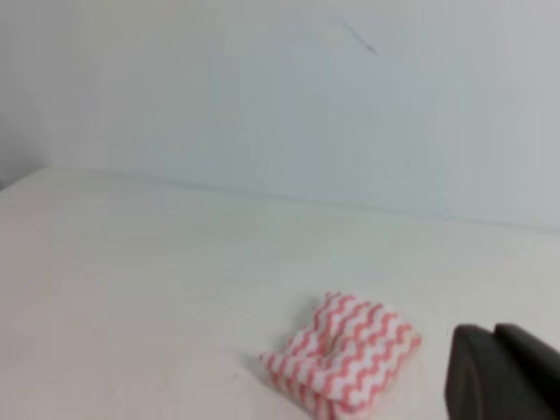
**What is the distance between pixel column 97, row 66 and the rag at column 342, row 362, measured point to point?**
19.5in.

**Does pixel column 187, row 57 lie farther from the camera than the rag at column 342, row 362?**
Yes.

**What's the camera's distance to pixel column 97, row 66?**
26.7in.

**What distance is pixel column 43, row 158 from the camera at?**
31.8in.

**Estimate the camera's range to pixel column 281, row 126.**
24.6in.

